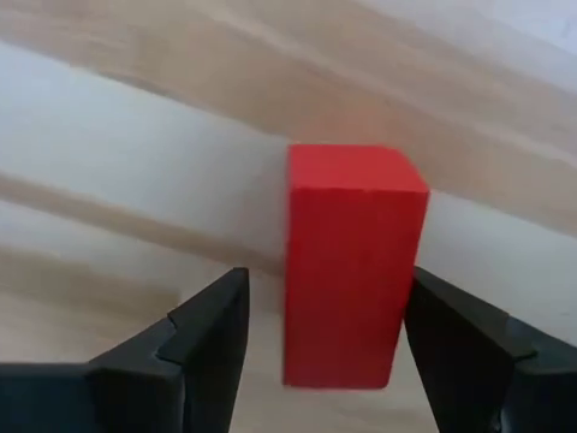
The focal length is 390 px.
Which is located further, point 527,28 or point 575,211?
point 575,211

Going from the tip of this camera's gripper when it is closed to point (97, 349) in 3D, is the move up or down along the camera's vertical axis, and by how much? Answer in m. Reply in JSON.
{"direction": "down", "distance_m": 0.029}

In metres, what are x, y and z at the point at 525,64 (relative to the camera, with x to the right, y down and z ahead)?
(0.060, -0.039, 0.099)

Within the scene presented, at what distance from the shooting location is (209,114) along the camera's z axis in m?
0.103

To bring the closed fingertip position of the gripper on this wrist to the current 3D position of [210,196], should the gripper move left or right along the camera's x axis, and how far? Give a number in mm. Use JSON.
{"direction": "left", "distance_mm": 32}

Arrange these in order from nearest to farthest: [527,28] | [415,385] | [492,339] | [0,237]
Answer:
[492,339], [527,28], [0,237], [415,385]

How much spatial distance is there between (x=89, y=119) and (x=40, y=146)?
0.055 ft

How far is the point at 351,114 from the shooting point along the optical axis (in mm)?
104

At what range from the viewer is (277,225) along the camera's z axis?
0.388 feet

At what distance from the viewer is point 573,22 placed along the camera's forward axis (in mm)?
94

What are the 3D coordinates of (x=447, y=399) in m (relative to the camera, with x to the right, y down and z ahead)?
(0.033, 0.038, 0.081)

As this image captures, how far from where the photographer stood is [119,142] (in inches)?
4.15

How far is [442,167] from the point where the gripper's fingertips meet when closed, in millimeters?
48

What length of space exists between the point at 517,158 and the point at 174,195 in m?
0.099

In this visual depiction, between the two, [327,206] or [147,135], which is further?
[147,135]

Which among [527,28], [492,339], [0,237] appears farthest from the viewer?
[0,237]

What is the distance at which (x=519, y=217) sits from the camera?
0.119m

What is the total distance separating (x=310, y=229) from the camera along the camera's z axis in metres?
0.083

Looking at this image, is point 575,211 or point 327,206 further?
point 575,211

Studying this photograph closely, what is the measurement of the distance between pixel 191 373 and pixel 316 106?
0.234 feet

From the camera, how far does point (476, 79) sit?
0.328ft

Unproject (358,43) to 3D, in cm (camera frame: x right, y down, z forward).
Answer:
(1.7, -4.2, 9.6)

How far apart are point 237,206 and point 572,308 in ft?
0.404

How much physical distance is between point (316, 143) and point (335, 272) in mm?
38

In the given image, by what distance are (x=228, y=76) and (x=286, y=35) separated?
17mm

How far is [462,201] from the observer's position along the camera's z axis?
11.6 cm

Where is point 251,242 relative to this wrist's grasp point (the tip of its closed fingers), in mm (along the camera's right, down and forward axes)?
(-21, -11, 12)
